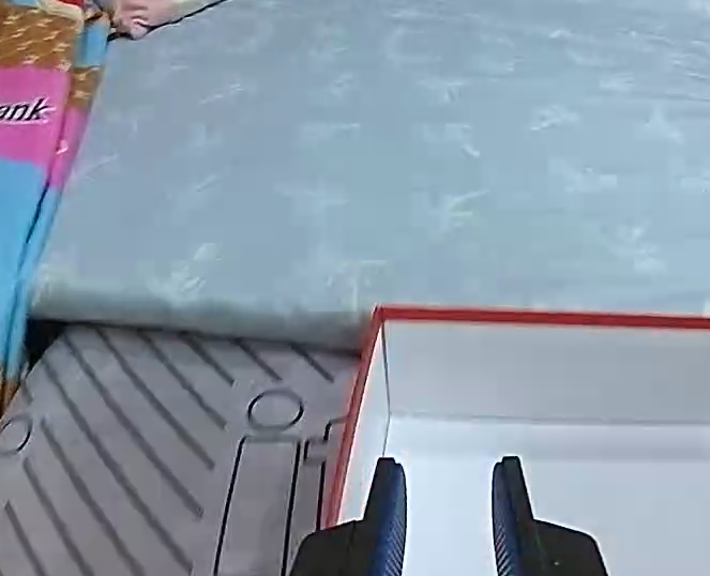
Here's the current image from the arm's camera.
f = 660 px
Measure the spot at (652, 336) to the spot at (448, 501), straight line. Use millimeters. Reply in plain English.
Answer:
From the spot at (652, 336) to the spot at (448, 501) it is 110 mm.
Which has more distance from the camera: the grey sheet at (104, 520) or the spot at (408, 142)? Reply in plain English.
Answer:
Between the grey sheet at (104, 520) and the spot at (408, 142), the one that lies farther from the camera is the spot at (408, 142).
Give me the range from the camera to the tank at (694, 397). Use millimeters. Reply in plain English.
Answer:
No tank in view, so I can't say.
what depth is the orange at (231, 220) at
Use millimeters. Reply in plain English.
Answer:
I can't see the orange here.
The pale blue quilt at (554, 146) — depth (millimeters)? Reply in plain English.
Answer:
The z-distance from the camera to the pale blue quilt at (554, 146) is 433 mm.
